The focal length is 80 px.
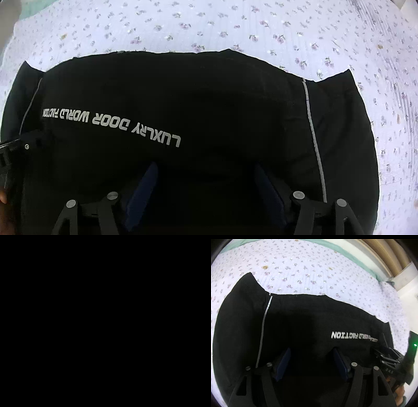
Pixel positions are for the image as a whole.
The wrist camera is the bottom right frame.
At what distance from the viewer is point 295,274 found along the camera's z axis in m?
0.181

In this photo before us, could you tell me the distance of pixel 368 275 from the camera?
0.386m

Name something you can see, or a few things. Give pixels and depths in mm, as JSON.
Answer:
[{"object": "lilac floral quilt", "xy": [308, 268], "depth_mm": 201}, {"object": "large black garment", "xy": [308, 319], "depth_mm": 137}]

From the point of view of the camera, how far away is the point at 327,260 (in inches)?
9.93

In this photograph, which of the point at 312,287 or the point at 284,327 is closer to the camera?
the point at 284,327

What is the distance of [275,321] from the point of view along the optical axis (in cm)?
12.3

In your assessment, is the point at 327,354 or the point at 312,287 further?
the point at 312,287

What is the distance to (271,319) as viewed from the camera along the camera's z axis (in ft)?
0.400

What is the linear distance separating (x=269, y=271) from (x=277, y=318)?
0.499ft

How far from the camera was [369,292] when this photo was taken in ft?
1.037

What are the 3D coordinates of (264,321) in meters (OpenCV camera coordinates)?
(-0.083, -0.010, 0.117)

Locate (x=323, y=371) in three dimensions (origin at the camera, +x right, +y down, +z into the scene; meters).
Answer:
(0.017, 0.073, 0.116)

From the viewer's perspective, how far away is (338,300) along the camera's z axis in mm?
209

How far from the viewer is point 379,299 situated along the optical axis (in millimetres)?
350

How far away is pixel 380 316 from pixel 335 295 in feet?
0.984

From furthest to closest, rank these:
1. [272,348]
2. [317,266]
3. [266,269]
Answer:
[317,266] > [266,269] > [272,348]

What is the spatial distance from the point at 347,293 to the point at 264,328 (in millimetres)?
258

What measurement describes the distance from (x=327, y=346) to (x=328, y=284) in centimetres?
18.1
